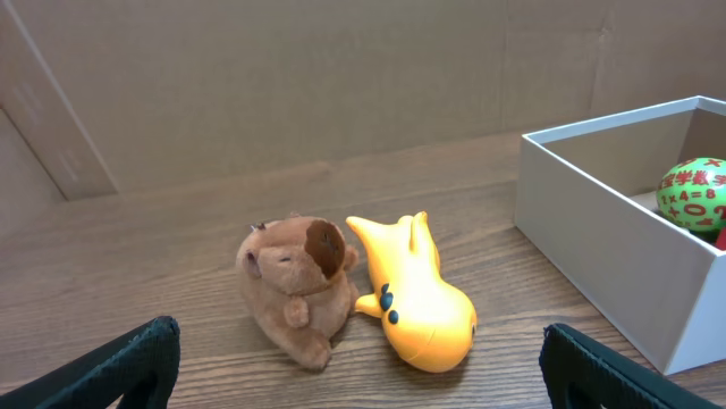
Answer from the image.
Moving straight along its axis, the tool tip reaches the level of the brown plush animal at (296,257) after 13.5cm.
Moving straight along its axis, the tool tip reaches the level of the green numbered ball after 21.7cm.
Moving straight along its axis, the tool tip reaches the level of the yellow toy after 11.4cm.
To line up with the yellow toy, the gripper must shift right.
In the photo, the brown plush animal is found to the left of the gripper.
